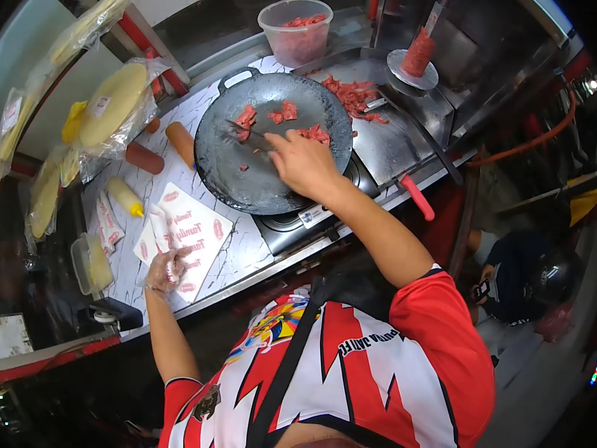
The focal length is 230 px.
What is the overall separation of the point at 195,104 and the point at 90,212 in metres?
0.58

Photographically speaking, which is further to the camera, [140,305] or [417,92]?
[140,305]

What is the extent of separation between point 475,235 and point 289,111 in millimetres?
1234

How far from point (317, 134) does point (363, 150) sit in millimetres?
149

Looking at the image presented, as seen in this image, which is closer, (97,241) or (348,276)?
(348,276)

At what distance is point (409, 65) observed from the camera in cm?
38.4

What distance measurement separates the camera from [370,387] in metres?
0.18

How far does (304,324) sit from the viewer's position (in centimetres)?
34.7

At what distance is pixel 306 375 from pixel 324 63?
0.74 m

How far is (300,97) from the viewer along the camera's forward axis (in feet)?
1.51

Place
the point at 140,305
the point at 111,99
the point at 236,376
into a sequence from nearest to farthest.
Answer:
the point at 236,376 → the point at 111,99 → the point at 140,305

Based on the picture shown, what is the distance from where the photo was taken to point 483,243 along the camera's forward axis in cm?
102.5

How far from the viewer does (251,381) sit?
0.779 ft

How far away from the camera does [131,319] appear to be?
0.49 meters

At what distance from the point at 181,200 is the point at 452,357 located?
2.200 feet

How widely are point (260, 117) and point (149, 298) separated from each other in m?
0.51

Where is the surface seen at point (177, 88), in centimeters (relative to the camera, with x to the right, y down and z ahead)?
(-39.2, -45.5, 58.8)

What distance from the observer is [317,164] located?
337mm

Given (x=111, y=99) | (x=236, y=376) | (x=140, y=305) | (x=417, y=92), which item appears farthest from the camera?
(x=140, y=305)

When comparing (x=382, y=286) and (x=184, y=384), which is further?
(x=382, y=286)

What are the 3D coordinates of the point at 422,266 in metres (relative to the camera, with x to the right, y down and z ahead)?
(0.207, 0.070, 0.338)

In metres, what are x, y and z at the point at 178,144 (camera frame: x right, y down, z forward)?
(-0.345, -0.235, 0.574)

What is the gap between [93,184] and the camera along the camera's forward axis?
62.7 centimetres
